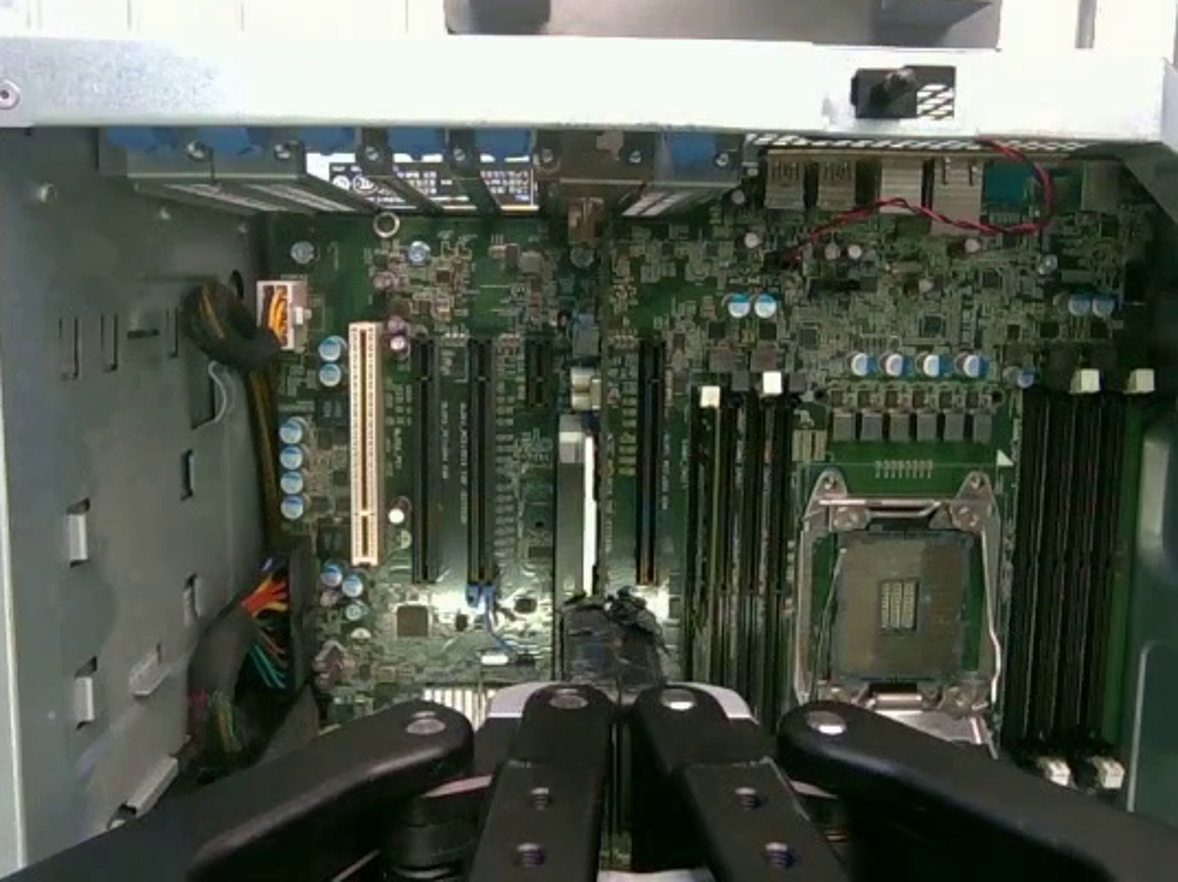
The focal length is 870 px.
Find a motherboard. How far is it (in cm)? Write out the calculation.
Pixel: (773, 420)
Edges: (281, 438), (1121, 456)
Size in pixels = sqrt((1121 - 281)^2 + (456 - 438)^2) = 840 px
Real size: about 31.0 cm
Distance = focal length * real size / size in pixels = 870 * 31.0 / 840 = 32.1 cm
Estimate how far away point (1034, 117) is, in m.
0.162
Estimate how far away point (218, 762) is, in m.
0.249
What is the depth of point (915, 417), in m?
0.315
